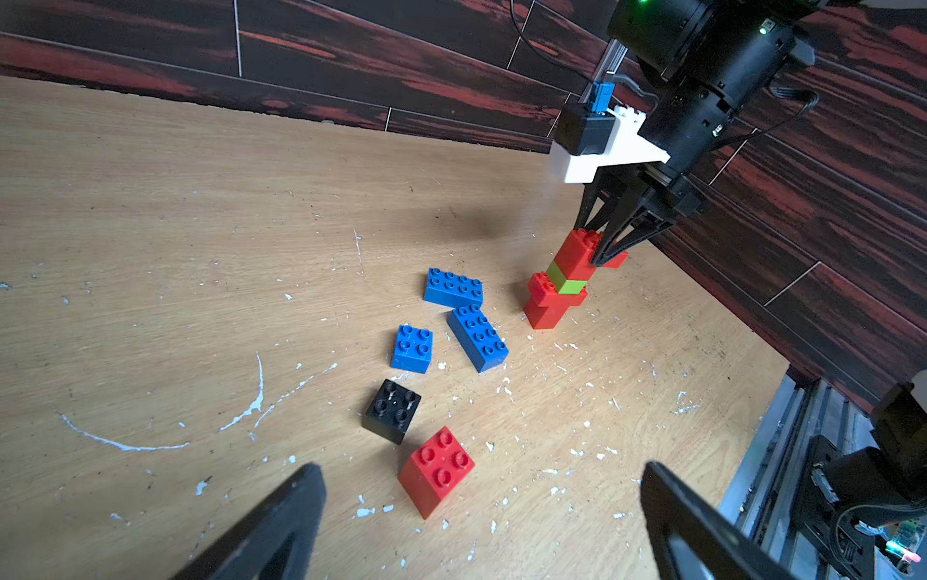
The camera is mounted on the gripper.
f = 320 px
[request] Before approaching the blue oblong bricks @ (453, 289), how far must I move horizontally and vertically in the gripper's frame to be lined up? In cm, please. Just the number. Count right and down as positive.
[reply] (-2.1, +6.8)
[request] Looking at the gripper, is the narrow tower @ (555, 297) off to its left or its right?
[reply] right
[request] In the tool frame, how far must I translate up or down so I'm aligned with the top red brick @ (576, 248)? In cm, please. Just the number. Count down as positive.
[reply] +2.2
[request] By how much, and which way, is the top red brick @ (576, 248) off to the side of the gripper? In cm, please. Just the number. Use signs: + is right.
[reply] +10.3
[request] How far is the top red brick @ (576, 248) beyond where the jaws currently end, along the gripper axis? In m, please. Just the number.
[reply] 0.245
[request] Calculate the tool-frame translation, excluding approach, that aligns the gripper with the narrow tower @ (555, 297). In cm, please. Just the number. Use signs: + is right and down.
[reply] (+8.9, +7.6)
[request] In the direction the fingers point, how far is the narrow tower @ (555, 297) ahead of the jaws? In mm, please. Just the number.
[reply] 251
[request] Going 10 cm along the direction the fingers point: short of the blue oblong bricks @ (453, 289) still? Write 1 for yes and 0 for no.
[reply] 1
